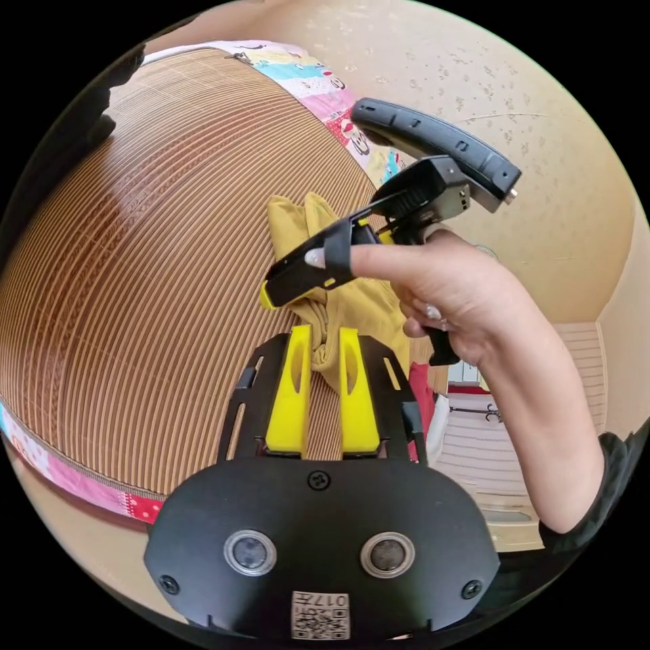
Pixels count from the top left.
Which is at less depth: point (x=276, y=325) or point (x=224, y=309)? Point (x=224, y=309)
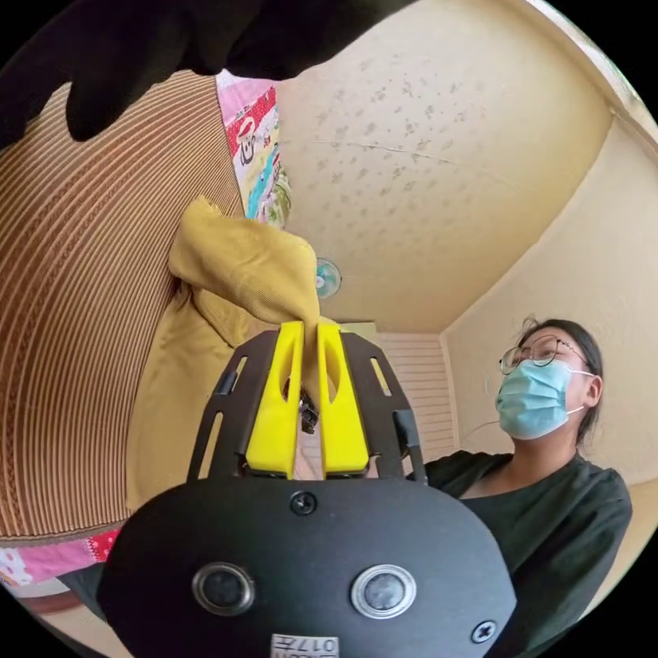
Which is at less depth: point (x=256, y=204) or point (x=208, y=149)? Point (x=208, y=149)
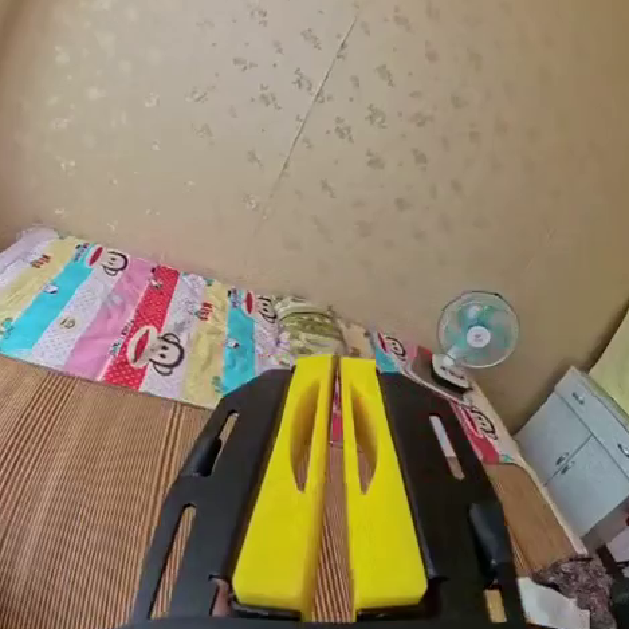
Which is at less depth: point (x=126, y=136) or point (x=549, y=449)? Point (x=126, y=136)
